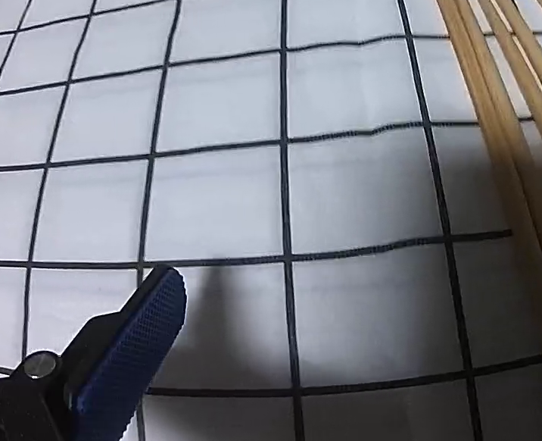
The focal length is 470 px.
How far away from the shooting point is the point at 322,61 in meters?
0.159

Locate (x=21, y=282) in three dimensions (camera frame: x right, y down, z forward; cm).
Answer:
(-9.2, 2.6, 15.2)

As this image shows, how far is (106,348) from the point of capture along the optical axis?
0.086 m

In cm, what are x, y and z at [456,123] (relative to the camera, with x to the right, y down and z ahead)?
(6.0, -3.1, 13.9)

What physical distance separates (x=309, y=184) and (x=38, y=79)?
136 mm

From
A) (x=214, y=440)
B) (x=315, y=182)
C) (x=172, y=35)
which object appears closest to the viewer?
(x=214, y=440)

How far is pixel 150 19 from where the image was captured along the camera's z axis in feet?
0.605

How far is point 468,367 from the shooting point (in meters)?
0.113

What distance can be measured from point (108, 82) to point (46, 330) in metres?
0.098

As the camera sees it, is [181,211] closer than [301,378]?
No

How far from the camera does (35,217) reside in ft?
0.525

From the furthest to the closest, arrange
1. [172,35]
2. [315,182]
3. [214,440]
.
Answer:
1. [172,35]
2. [315,182]
3. [214,440]

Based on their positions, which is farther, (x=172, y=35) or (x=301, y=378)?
(x=172, y=35)

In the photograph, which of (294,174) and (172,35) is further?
(172,35)

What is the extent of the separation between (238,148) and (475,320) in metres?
0.091

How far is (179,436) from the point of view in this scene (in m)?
0.124

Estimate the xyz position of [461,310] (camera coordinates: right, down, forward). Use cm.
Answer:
(5.1, 2.6, 11.9)

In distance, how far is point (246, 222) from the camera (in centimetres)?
14.3

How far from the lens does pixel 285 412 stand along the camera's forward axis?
0.395ft

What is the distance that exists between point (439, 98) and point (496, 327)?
7.7cm

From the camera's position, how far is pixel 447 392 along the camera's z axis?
0.112 meters

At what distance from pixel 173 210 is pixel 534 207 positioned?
11.3 cm

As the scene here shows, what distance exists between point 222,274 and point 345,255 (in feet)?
0.121
